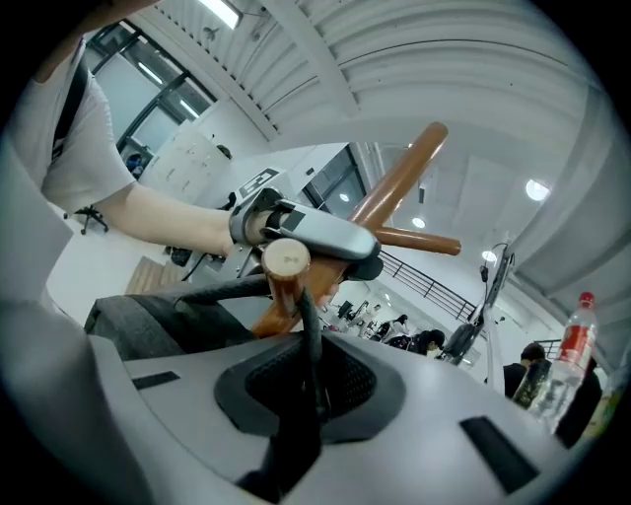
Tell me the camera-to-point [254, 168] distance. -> 2.49m.
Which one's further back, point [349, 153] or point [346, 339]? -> Point [349, 153].
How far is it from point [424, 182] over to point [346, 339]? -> 4.78m.
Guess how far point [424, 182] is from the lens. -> 3.28m.
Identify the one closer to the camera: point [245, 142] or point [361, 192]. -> Point [245, 142].
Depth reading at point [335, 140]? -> 1.45m.
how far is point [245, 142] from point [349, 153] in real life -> 3.08m.
